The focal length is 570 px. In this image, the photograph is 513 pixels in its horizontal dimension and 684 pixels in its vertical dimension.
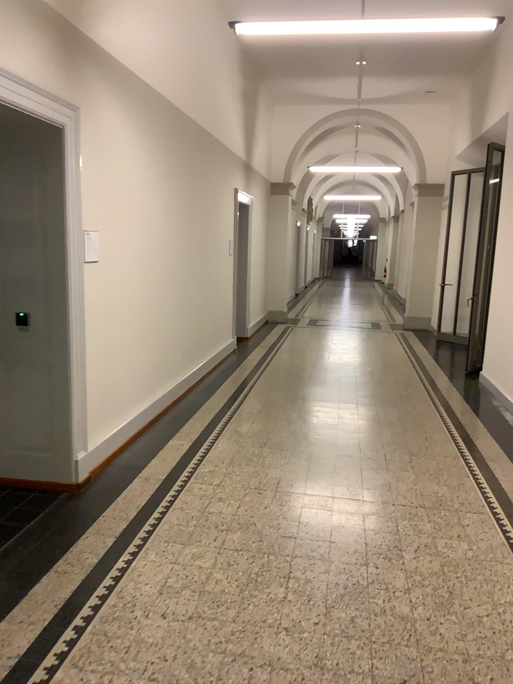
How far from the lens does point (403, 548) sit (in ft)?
10.6

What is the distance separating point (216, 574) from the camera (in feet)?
9.47

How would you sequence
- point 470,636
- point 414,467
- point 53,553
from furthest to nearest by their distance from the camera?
point 414,467, point 53,553, point 470,636

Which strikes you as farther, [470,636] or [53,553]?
[53,553]

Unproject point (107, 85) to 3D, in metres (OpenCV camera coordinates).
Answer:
(-1.07, -1.79, 4.07)

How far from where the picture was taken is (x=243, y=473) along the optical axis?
165 inches

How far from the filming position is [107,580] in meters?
2.81

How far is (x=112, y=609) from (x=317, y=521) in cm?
138

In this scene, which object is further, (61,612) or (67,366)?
(67,366)

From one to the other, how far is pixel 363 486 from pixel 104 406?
2013 millimetres

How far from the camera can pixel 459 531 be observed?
3.43 meters

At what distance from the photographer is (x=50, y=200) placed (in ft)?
11.6

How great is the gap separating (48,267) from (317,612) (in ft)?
8.40

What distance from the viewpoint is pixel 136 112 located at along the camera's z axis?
4648 millimetres

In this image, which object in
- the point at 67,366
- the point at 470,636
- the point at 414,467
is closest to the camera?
the point at 470,636

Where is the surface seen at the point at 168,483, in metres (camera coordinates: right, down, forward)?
(-0.60, 1.04, 3.94)

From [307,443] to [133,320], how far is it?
70.5 inches

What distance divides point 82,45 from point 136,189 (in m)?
1.19

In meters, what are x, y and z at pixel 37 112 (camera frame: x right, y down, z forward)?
(-1.21, -1.23, 3.14)

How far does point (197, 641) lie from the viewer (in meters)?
2.41

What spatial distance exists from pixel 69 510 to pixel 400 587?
6.58ft

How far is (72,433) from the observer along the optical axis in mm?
3795

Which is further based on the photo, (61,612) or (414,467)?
(414,467)
